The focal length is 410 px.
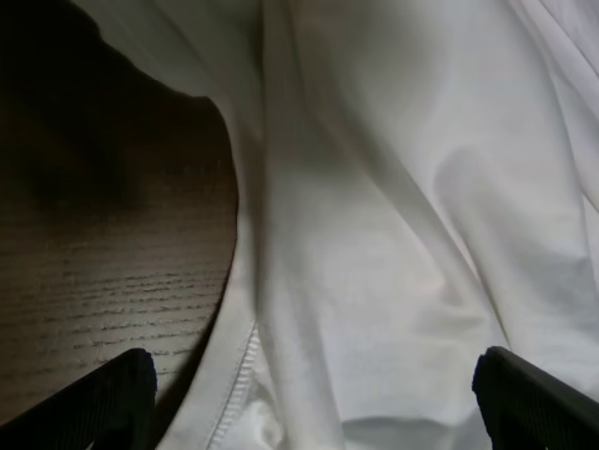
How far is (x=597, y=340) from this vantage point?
0.718ft

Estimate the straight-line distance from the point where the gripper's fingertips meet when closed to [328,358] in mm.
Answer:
71

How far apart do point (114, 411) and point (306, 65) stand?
0.384 ft

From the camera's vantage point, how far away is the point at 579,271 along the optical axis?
0.196 metres

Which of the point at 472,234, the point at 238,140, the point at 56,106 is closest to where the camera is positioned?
the point at 56,106

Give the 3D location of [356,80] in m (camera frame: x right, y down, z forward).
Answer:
(0.020, -0.051, 0.143)

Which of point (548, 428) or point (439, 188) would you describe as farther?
point (439, 188)

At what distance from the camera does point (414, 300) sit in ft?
0.561

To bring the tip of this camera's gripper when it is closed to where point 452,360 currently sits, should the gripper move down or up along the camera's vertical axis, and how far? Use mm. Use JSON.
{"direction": "down", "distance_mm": 30}

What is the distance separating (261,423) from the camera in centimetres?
16.0

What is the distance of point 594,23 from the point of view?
0.179m

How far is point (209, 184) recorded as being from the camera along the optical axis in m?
0.146

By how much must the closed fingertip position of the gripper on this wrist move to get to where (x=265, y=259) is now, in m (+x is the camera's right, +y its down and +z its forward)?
(-0.016, -0.021, 0.056)

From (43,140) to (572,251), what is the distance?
22.2 cm

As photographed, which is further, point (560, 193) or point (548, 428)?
point (560, 193)

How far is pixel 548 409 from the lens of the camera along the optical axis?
6.6 centimetres

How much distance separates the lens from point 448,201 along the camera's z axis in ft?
0.547

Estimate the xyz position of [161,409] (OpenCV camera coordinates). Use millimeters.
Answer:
(-53, 71, 159)

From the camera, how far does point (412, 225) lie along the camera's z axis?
0.537 feet

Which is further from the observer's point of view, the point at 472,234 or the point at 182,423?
the point at 472,234

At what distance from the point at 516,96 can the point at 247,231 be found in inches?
4.71

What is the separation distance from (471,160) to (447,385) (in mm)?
106

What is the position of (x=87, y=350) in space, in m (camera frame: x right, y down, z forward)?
(-0.074, 0.044, 0.144)

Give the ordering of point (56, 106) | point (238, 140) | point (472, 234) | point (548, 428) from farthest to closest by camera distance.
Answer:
point (472, 234), point (238, 140), point (56, 106), point (548, 428)

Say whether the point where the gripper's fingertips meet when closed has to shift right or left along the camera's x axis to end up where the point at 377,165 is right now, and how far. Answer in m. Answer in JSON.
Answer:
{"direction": "right", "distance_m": 0.027}

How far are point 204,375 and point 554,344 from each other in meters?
0.180

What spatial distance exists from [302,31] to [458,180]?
8.5cm
